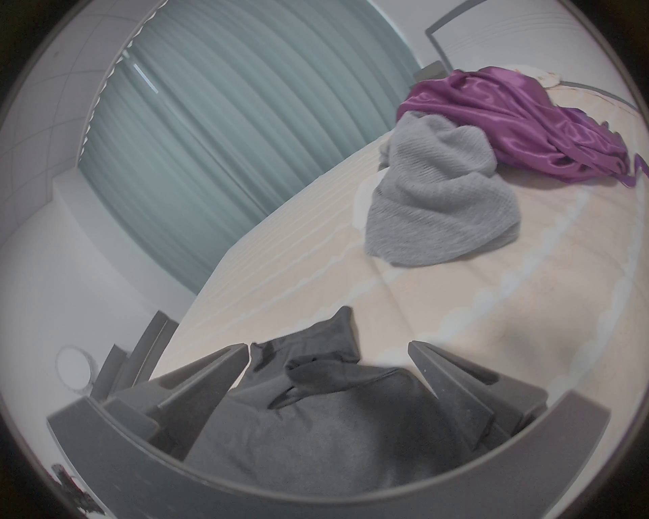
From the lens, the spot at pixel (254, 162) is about 1180 millimeters away.
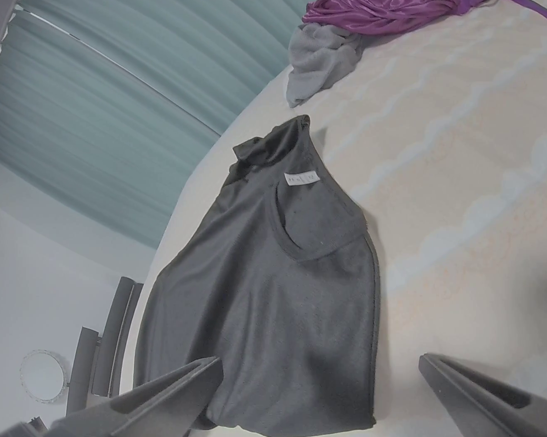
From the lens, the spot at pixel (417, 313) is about 81 millimeters away.
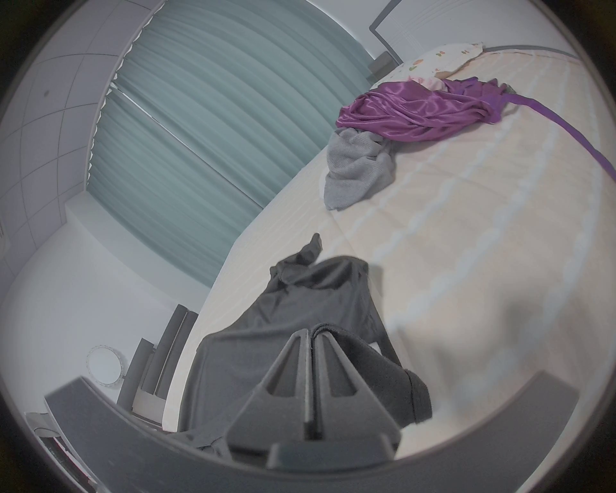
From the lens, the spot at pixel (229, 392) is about 216 millimeters away.
